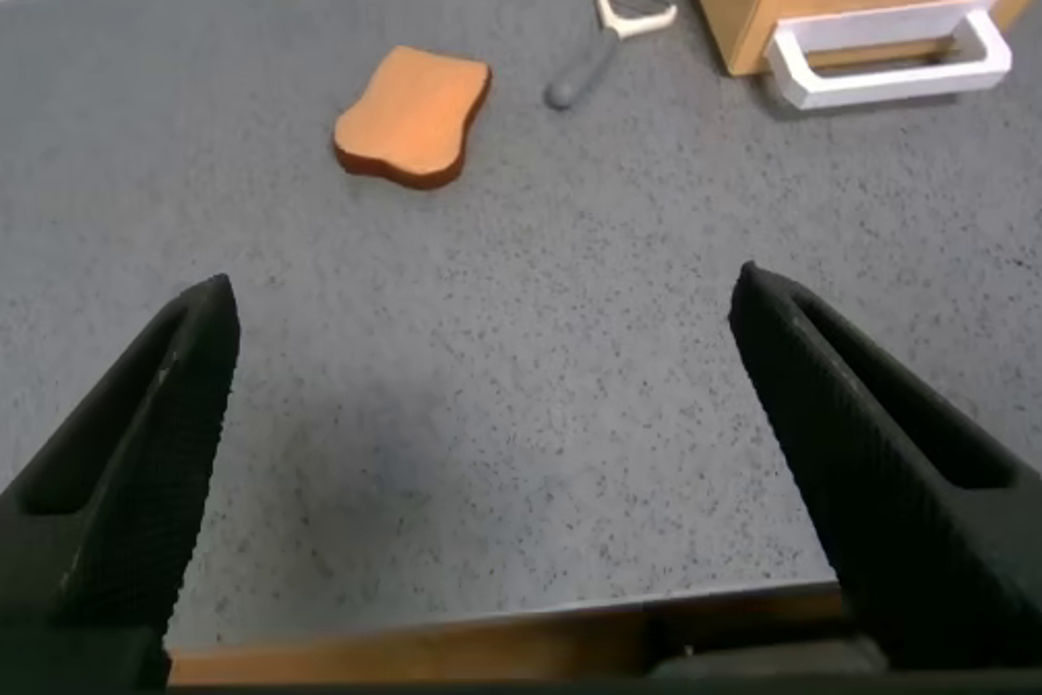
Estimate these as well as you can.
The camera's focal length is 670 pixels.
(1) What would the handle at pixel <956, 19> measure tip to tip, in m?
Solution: 0.151 metres
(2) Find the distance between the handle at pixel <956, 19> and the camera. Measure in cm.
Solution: 46.1 centimetres
